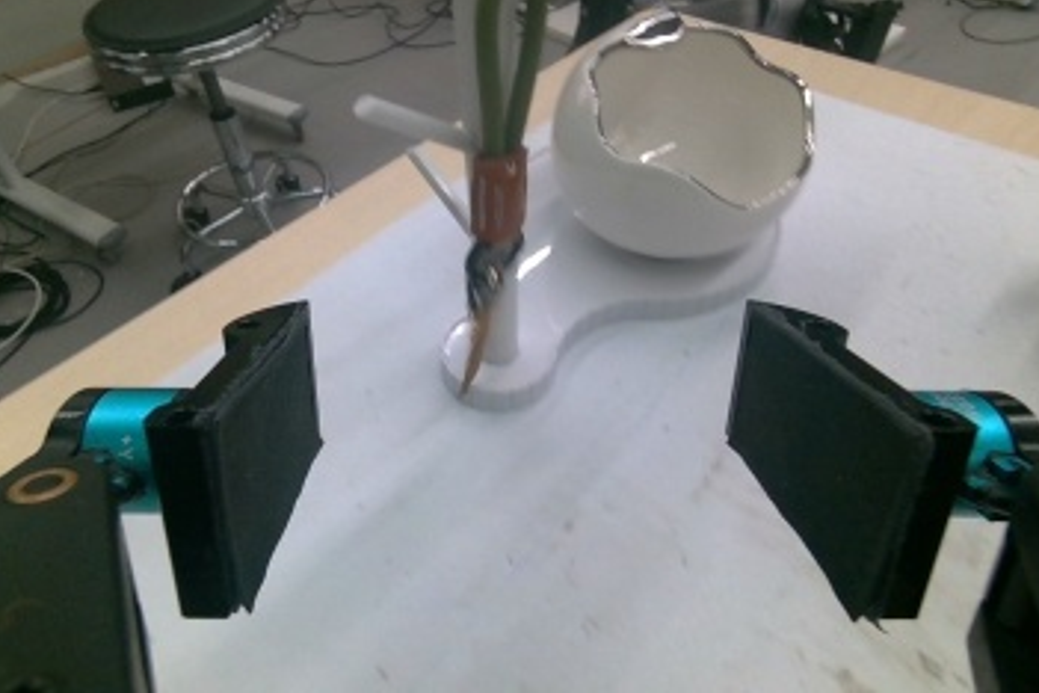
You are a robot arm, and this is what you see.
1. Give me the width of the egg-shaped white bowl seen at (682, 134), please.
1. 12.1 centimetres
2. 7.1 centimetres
1.
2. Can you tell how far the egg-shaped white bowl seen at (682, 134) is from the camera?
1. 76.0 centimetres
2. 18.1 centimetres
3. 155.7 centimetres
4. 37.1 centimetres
4.
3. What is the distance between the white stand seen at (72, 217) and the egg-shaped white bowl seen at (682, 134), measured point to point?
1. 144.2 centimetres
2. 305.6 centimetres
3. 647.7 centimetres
1.
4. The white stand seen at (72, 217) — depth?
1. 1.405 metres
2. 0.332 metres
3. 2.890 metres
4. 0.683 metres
1.
